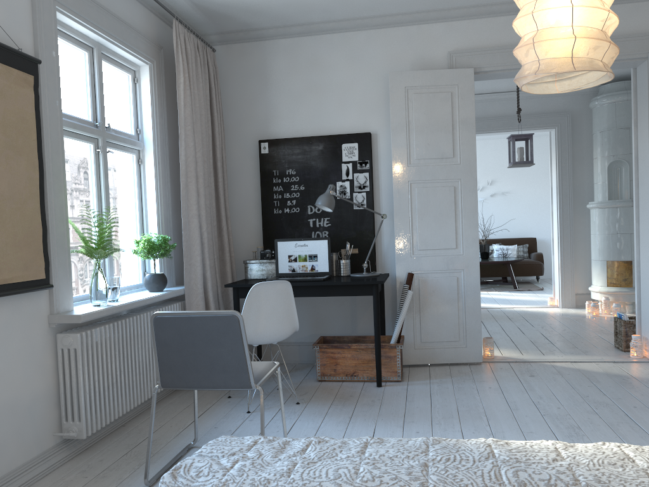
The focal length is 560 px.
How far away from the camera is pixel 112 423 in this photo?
332 cm

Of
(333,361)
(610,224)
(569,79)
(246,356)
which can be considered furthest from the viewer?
(610,224)

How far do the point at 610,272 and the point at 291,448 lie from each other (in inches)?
251

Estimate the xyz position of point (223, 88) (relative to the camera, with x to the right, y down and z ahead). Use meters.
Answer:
(-0.87, -1.42, 4.83)

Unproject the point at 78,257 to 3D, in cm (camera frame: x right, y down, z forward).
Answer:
(-145, 2, 331)

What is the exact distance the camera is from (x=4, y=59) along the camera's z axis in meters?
2.53

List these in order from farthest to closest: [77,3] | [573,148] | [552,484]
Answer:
[573,148]
[77,3]
[552,484]

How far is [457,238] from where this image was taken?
176 inches

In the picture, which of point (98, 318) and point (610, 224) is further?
point (610, 224)

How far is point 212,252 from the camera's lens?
4.34 metres

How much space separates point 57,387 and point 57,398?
0.06 m

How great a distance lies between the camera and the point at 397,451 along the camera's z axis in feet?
4.20

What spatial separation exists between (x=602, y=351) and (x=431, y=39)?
2.97m

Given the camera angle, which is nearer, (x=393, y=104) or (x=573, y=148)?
(x=393, y=104)

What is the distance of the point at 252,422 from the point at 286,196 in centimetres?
203

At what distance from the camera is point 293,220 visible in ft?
15.5

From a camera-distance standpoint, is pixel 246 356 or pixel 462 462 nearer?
pixel 462 462

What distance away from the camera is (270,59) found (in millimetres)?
4754

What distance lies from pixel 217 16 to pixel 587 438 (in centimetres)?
385

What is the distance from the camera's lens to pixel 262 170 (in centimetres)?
475

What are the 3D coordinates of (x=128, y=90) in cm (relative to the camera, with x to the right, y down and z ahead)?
(-138, -115, 395)

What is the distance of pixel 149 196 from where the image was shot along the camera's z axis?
4038 mm

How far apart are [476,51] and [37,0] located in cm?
311
